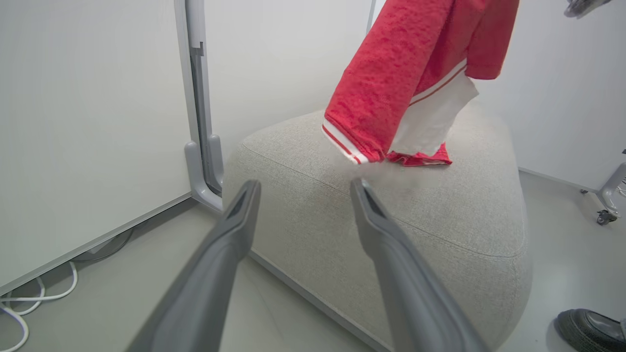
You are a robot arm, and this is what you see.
Q: Which is farther from the spot the photo was taken from, pixel x=447, y=33 or pixel x=474, y=167?
Options: pixel x=474, y=167 | pixel x=447, y=33
A: pixel x=474, y=167
Q: Okay, pixel x=319, y=183 versus pixel x=530, y=174: which one's closer to the camera?
Options: pixel x=319, y=183 | pixel x=530, y=174
A: pixel x=319, y=183
Q: distance from camera to pixel x=506, y=254?
Options: 44 mm | 154 mm | 289 mm | 83 mm
A: 289 mm
Q: How far into the scene is pixel x=139, y=238, counting from the camera?
Options: 437 mm | 660 mm | 192 mm | 289 mm
A: 660 mm
Q: How far off is pixel x=318, y=168 from whoever took this picture?
Options: 597 mm | 1289 mm | 407 mm | 878 mm
A: 407 mm
